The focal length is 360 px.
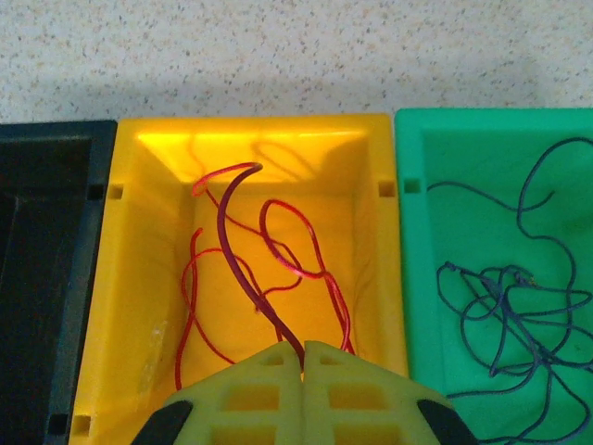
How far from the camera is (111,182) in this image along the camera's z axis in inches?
5.96

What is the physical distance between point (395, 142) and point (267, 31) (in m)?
0.165

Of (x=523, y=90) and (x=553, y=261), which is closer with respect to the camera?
(x=553, y=261)

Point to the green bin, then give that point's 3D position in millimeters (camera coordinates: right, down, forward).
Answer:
[410,277], at (42, 19, 134)

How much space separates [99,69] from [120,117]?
4.5 cm

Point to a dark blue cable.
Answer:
(492, 286)

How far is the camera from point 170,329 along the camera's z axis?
18.7cm

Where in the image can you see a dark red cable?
(222, 222)

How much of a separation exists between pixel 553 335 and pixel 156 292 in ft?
0.686

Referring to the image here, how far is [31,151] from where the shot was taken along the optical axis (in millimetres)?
170

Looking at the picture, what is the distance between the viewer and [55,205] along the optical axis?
233 millimetres

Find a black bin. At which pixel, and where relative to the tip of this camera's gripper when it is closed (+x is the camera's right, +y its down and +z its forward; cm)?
(46, 231), offset (-16.2, -3.1, 13.6)

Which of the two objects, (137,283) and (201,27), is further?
(201,27)

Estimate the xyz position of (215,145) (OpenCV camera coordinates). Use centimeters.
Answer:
(-3.7, -3.7, 16.3)

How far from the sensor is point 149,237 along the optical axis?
0.167 metres

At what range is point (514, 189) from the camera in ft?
0.663

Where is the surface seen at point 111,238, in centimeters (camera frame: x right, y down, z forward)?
(-7.5, 0.5, 14.6)

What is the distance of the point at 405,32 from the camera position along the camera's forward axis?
0.253 meters

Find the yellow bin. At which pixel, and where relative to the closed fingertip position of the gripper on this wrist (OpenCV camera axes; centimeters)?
(250, 126), offset (-2.2, -7.7, 6.2)

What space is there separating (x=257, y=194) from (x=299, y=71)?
9.6 centimetres

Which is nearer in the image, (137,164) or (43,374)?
(137,164)

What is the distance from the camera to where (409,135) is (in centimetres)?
14.8
